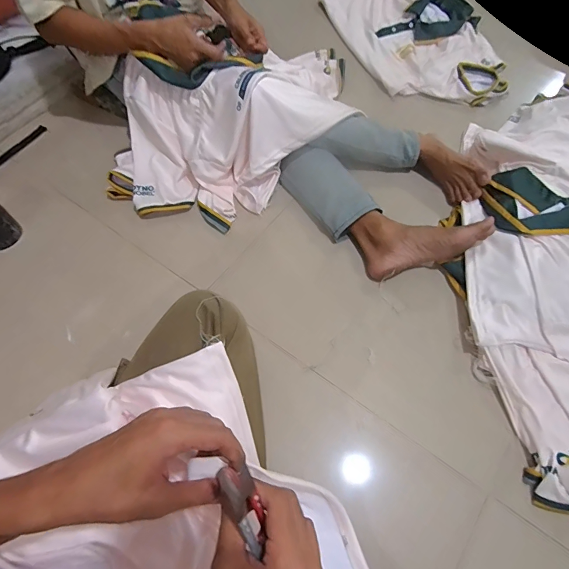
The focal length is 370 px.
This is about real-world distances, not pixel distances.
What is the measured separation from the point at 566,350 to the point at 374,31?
1084 mm

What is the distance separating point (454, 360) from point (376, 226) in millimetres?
299

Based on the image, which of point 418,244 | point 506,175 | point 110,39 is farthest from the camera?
point 110,39

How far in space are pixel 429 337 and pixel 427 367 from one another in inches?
2.39

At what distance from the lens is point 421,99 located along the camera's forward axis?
104.9 centimetres

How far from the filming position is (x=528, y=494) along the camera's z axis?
1.827ft

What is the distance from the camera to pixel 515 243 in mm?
705

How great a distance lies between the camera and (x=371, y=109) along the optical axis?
1.038m

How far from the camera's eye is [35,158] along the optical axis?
95.3cm

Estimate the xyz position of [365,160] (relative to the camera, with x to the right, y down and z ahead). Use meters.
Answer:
(0.189, -0.285, 0.869)

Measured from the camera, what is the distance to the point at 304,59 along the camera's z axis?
3.504 feet

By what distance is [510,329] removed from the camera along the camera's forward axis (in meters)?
0.648

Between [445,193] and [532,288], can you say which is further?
[445,193]

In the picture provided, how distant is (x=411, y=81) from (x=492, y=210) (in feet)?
1.708

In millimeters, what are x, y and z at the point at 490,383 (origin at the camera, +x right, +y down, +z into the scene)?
(362, 174, 635)

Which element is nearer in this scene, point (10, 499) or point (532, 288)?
point (10, 499)

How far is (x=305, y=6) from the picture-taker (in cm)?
212.2

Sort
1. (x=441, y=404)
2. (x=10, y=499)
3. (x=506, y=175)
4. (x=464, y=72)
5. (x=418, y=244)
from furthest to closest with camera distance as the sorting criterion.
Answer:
(x=464, y=72) > (x=506, y=175) > (x=418, y=244) > (x=441, y=404) > (x=10, y=499)

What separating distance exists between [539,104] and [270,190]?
2.486ft

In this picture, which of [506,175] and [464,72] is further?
[464,72]

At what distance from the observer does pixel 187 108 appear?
0.798 metres

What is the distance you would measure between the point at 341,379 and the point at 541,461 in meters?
0.334

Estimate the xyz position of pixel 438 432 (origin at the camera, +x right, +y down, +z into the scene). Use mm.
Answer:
(272, 263, 635)
